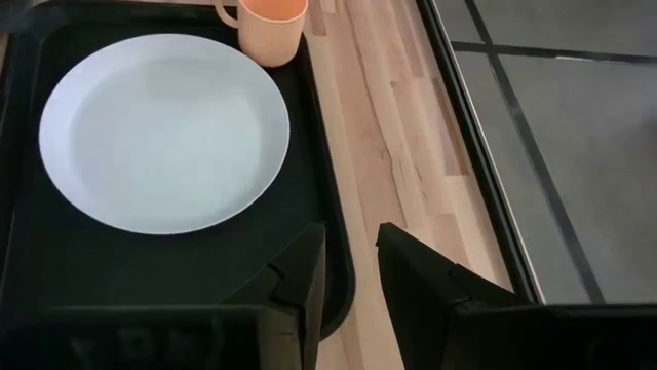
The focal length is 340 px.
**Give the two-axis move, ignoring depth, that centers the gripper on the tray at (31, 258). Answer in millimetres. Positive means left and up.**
(296, -124)

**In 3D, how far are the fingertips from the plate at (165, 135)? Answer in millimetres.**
354

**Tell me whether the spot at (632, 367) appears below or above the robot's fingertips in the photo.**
below

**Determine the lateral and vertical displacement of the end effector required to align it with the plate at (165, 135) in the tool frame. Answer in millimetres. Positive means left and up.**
(200, -28)

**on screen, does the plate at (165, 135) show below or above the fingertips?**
above

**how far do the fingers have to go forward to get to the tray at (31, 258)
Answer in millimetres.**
178

